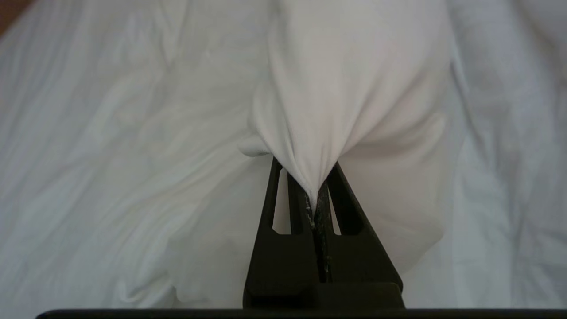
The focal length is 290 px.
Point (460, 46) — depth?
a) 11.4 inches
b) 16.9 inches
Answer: b)
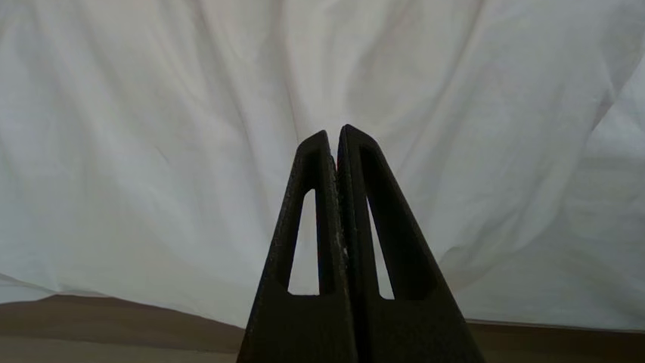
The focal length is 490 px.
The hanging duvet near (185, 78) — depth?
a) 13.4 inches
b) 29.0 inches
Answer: a)
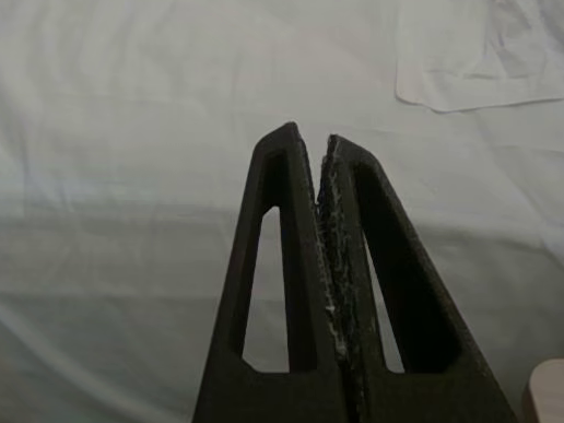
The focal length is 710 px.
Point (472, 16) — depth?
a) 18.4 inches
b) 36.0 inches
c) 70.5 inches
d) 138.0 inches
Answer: a)
